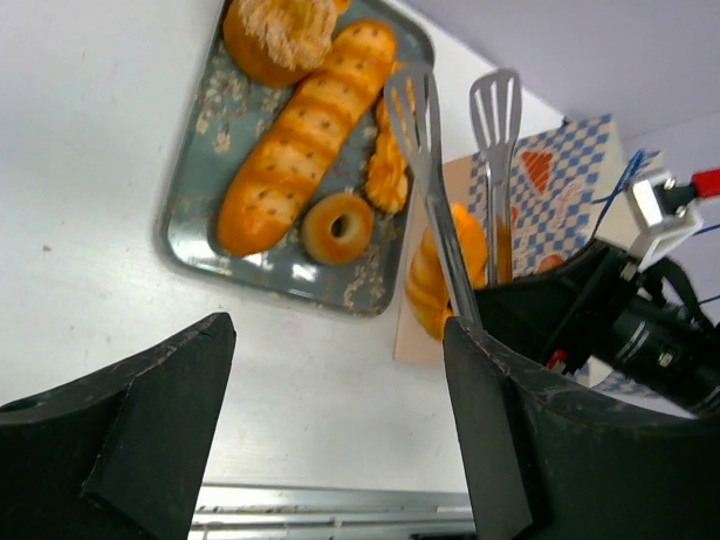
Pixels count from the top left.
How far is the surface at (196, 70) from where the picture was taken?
522 millimeters
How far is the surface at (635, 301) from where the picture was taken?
309 millimeters
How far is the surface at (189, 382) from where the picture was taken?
113 millimeters
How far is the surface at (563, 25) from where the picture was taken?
691 millimeters
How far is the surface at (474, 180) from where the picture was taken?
587 millimeters
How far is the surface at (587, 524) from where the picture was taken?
63 millimeters
